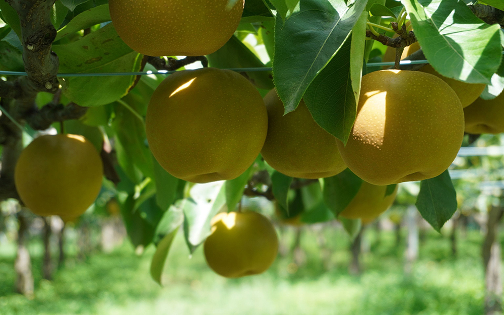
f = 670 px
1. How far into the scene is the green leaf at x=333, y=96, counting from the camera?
roughly 50.9 cm
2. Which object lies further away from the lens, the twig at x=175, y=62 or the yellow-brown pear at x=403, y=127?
the twig
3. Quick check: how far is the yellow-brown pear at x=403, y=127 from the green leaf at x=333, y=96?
roughly 5.7 cm
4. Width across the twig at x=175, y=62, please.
roughly 1.0 cm
